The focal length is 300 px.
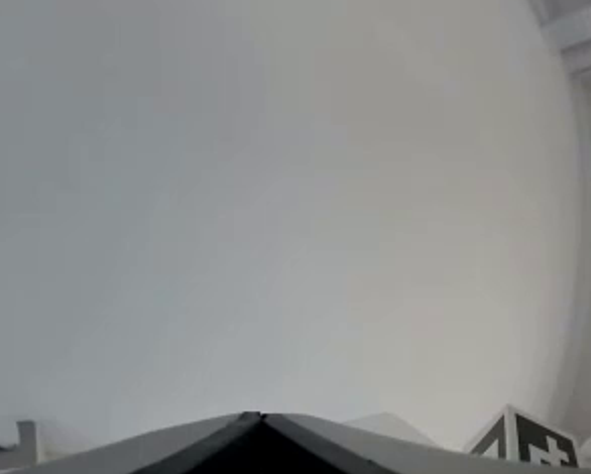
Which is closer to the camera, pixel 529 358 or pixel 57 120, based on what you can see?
pixel 57 120

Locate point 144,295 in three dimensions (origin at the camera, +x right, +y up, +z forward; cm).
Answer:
(-21.4, -8.1, 39.2)

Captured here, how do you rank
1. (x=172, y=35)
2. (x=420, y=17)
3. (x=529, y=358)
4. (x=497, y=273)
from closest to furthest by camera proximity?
1. (x=172, y=35)
2. (x=420, y=17)
3. (x=497, y=273)
4. (x=529, y=358)

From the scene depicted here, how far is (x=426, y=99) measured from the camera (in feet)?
2.062

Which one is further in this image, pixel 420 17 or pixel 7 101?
pixel 420 17

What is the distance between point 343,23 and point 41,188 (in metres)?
0.597

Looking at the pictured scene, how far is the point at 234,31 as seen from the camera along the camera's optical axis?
44.9 cm

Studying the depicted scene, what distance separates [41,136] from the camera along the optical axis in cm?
32.8

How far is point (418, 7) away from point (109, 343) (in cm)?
94.6

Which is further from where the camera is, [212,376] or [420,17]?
[420,17]

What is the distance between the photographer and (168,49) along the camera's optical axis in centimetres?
40.4

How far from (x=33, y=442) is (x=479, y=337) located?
0.945 m

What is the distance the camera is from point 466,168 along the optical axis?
68.3 centimetres

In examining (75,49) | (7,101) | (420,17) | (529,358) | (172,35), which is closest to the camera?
(7,101)

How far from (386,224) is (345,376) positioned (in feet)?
0.965

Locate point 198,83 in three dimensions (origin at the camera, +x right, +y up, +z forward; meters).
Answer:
(-0.140, 0.235, 0.425)

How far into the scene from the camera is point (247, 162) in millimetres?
457

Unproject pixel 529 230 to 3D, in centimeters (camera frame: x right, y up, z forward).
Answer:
(70.6, 3.1, 82.6)

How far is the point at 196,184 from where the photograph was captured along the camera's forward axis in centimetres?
42.5

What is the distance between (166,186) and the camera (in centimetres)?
40.6

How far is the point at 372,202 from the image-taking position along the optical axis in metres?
0.557

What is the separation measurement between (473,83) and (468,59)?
0.071 meters

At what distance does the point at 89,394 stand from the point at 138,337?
120 mm
